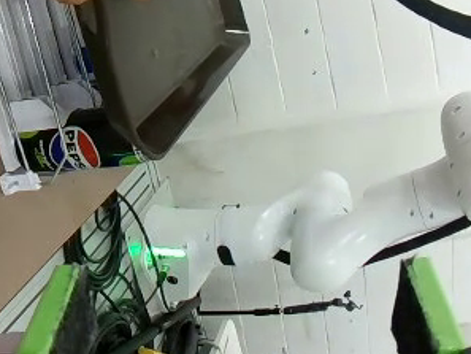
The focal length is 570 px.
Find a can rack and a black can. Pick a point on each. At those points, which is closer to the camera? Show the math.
Can rack: pixel (24, 40), depth ≈ 57.8 cm
Black can: pixel (88, 143), depth ≈ 49.9 cm
Comparison: 49.9 < 57.8
Closer to the camera: black can
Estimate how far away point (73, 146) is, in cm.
50.5
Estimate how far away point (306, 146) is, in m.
2.116
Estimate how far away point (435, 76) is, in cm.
186.9
